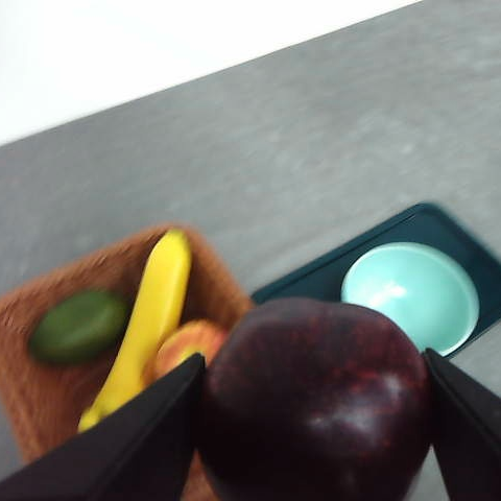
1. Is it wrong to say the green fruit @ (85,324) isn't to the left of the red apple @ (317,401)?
yes
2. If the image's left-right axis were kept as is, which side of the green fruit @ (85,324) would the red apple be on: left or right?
right
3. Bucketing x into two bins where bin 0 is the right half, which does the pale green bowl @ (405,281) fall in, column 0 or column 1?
column 0
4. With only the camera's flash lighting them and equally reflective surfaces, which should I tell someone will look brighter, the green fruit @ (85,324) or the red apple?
the red apple
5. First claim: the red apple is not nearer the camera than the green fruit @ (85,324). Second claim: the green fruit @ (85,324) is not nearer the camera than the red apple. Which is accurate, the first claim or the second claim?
the second claim
